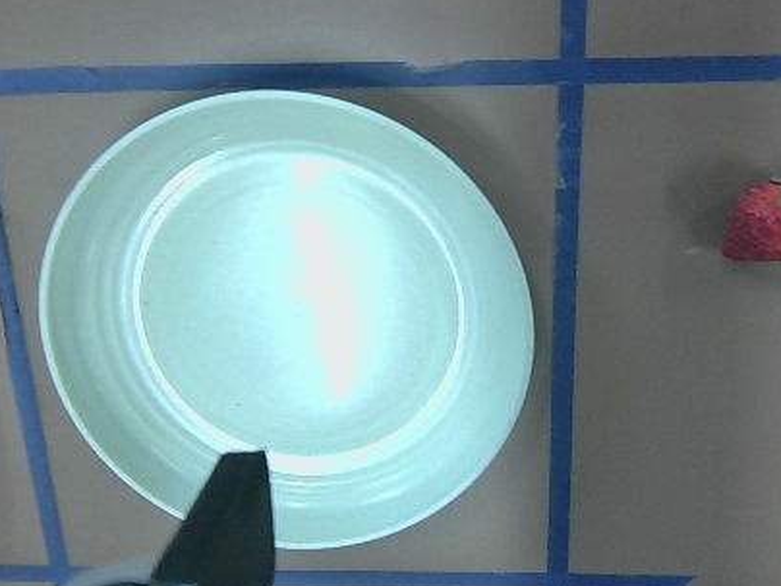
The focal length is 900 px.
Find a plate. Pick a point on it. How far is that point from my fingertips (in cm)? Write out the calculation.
Where the fingertips would meet: at (539, 473), depth ≈ 15.9 cm
Plate: at (289, 312), depth ≈ 37.3 cm
Ahead = object depth − fingertip depth = 37.3 − 15.9 = 21.4 cm
Right of the fingertips ≈ -8.8 cm
Down from the fingertips ≈ -1.4 cm
Straight-line distance = √(ahead² + right² + down²) = √(21.4² + (-8.8)² + (-1.4)²) = 23.2 cm
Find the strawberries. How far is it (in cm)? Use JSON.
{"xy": [772, 221], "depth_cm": 33.1}
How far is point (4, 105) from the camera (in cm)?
35.7
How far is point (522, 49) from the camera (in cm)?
34.0
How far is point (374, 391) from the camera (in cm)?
38.2
